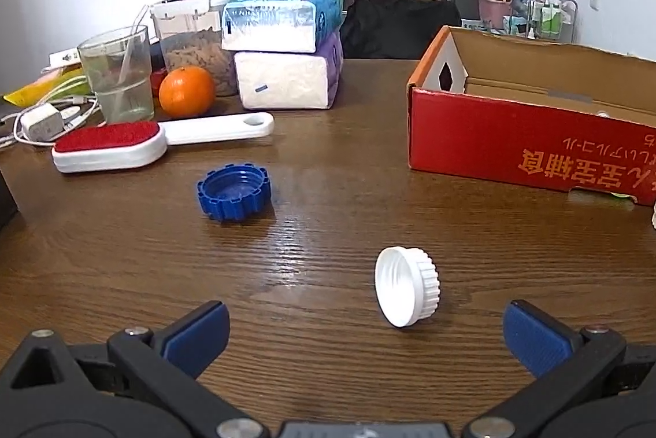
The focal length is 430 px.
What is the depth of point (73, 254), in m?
0.267
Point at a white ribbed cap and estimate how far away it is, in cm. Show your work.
Pixel: (406, 275)
Edge pixels: (397, 246), (416, 322)
Size in the image = sqrt((416 - 397)**2 + (322 - 246)**2) = 78 px
True size ~ 3.9 cm
Distance = focal length * true size / size in the image = 430 * 3.9 / 78 = 21.5 cm
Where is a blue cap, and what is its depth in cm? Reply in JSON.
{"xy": [240, 194], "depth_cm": 31.4}
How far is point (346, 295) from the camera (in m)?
0.242
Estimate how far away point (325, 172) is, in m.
0.351
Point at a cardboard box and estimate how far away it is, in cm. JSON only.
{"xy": [496, 108], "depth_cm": 29.6}
